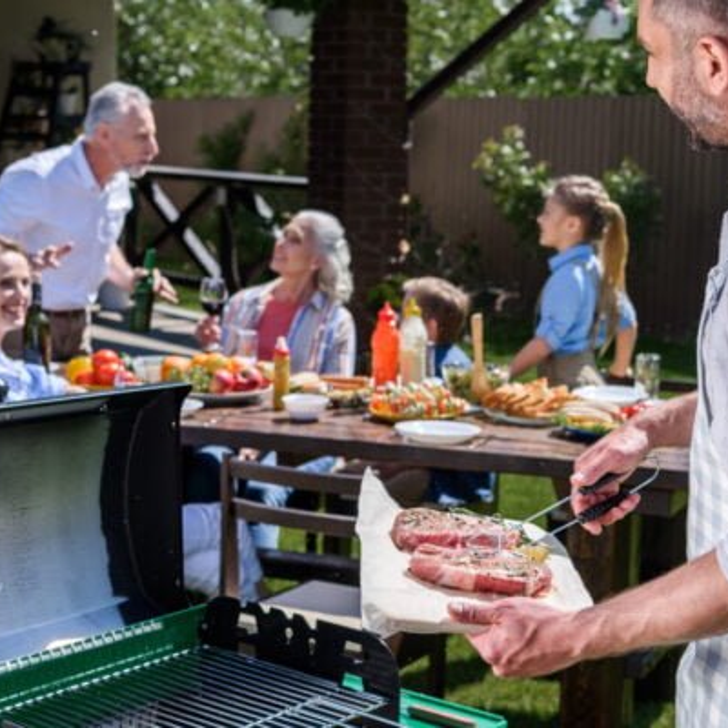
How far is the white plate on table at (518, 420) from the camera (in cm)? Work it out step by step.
Opposite edges: (482, 415), (554, 424)
True span ≈ 22.7 cm
Apparent span = √((554 - 482)² + (424 - 415)²) = 73 px
Focal length ≈ 1530 px
Distance from the camera = focal length × true span / apparent span = 1530 × 22.7 / 73 = 475.8 cm
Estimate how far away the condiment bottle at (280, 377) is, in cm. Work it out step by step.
Opposite edges: (282, 336), (280, 409)
True span ≈ 24.0 cm
Apparent span = √((282 - 280)² + (409 - 336)²) = 73 px
Distance from the camera = focal length × true span / apparent span = 1530 × 24.0 / 73 = 503.0 cm
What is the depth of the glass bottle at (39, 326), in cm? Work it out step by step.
Opposite edges: (36, 282), (36, 364)
True span ≈ 27.4 cm
Apparent span = 364 - 282 = 82 px
Distance from the camera = focal length × true span / apparent span = 1530 × 27.4 / 82 = 511.2 cm
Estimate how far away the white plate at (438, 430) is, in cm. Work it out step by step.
Opposite edges: (394, 430), (482, 430)
True span ≈ 25.7 cm
Apparent span = 482 - 394 = 88 px
Distance from the camera = focal length × true span / apparent span = 1530 × 25.7 / 88 = 446.8 cm
